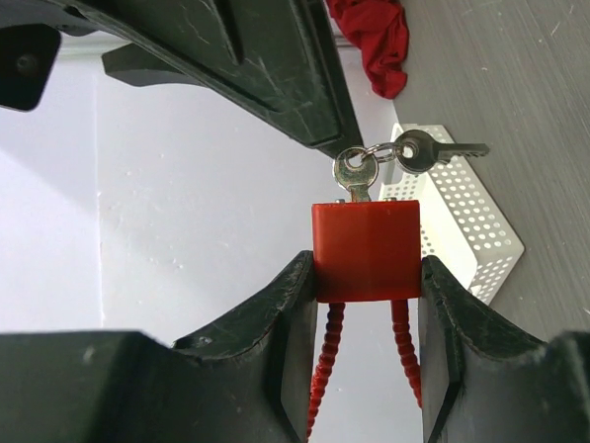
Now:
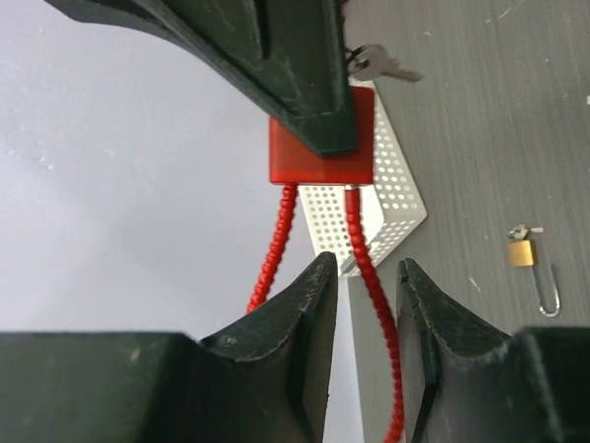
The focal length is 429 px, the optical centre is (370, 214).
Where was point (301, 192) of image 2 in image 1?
hidden
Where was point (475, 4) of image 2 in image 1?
[524, 28]
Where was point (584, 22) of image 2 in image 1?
out of view
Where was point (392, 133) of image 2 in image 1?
[473, 173]
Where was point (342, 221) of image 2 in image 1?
hidden
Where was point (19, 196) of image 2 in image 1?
[160, 295]
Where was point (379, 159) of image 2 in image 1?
[463, 201]
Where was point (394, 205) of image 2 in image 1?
[486, 245]
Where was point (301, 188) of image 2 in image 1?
hidden
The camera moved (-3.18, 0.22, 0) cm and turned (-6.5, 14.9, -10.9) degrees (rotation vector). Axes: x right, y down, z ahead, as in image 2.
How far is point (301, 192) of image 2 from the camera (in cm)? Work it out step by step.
In image 1: hidden, so can't triangulate
Depth ≈ 76.0 cm
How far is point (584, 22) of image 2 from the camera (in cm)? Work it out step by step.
In image 1: out of view, so can't triangulate
Depth ≈ 39.1 cm
